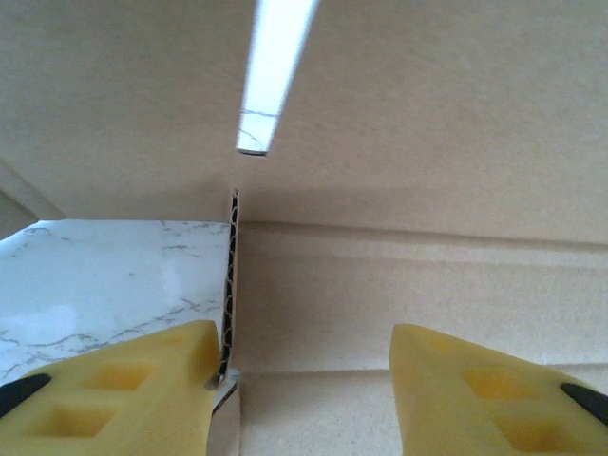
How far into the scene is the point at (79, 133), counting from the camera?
Approximately 7.4 cm

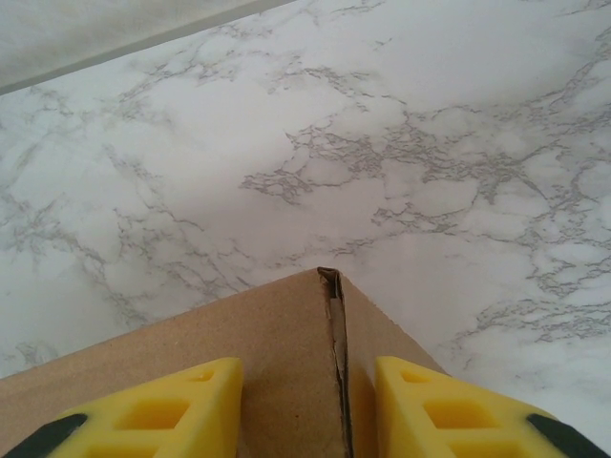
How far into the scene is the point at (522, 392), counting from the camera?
Approximately 19.6 cm

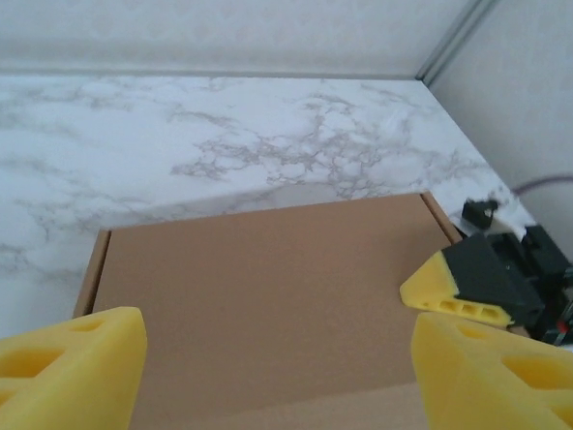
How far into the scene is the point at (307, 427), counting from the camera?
Approximately 20.8 cm

